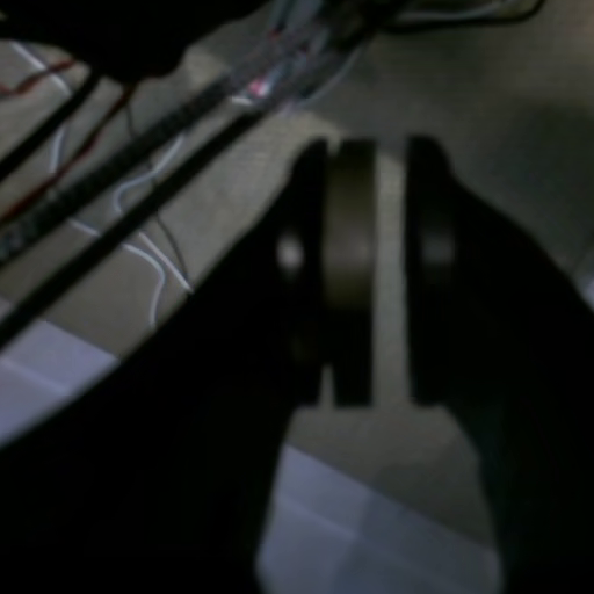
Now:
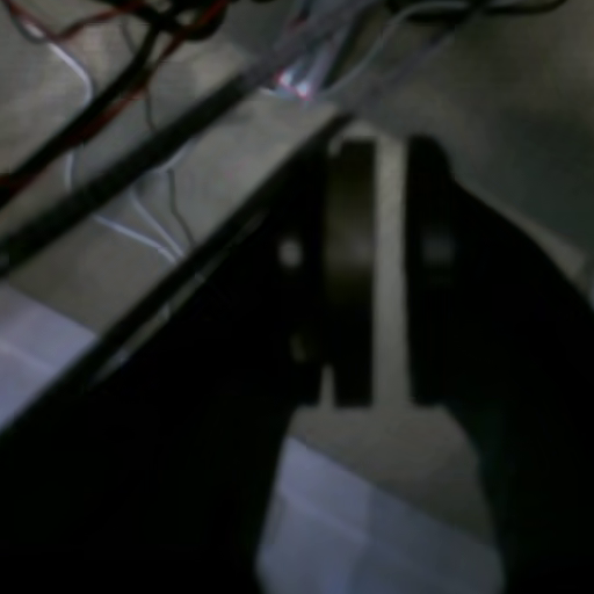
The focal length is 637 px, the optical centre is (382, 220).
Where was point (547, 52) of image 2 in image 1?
[520, 62]
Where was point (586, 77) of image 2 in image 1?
[560, 85]
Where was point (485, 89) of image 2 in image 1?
[461, 98]
